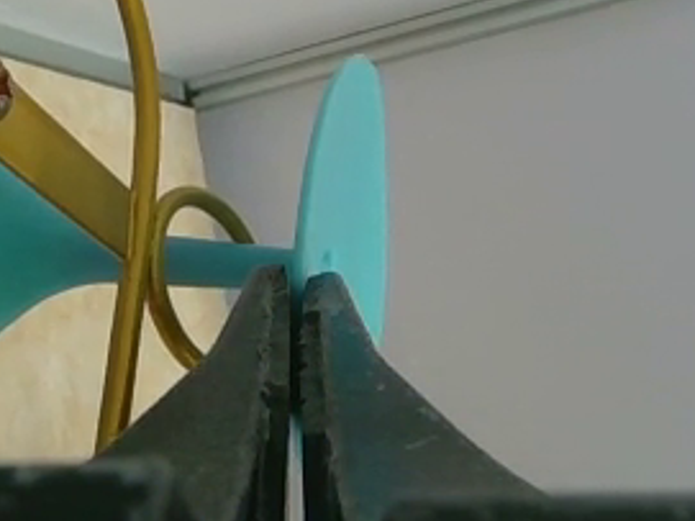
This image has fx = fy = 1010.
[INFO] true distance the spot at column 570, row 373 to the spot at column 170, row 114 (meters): 0.43
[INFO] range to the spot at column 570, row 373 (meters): 0.92
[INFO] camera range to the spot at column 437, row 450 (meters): 0.09
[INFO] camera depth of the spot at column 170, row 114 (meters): 0.92
